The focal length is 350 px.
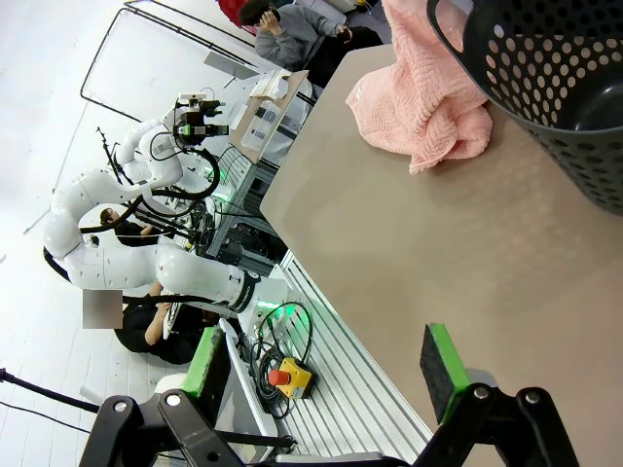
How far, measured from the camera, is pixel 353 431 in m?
0.653

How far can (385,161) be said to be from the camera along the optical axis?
66.9cm

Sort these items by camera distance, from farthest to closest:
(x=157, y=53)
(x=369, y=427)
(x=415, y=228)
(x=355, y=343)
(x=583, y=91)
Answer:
(x=157, y=53), (x=355, y=343), (x=369, y=427), (x=415, y=228), (x=583, y=91)

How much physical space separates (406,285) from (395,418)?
0.905 ft

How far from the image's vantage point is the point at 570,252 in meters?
0.319

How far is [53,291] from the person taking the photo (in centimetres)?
261.2

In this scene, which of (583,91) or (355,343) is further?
(355,343)

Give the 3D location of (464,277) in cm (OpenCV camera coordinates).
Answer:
(19.9, 5.0, 43.3)

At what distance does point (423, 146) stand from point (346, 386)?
52.2 cm

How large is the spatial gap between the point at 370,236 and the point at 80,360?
2.798 metres

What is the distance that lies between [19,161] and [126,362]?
8.187 ft

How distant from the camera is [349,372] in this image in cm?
73.5

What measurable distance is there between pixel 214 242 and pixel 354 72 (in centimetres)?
153.4

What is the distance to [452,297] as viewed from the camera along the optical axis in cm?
43.8

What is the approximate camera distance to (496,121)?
0.469m

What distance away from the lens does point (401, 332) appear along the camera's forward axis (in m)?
0.485

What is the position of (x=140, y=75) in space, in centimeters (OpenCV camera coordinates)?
(-180.4, -171.7, 309.9)

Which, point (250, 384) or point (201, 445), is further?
point (250, 384)

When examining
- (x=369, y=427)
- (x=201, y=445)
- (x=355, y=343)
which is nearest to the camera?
(x=201, y=445)

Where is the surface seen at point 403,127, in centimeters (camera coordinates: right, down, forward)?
(16.4, -20.4, 60.8)

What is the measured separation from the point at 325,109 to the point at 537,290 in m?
0.823

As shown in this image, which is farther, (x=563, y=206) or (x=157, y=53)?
(x=157, y=53)

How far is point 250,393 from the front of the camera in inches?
36.64
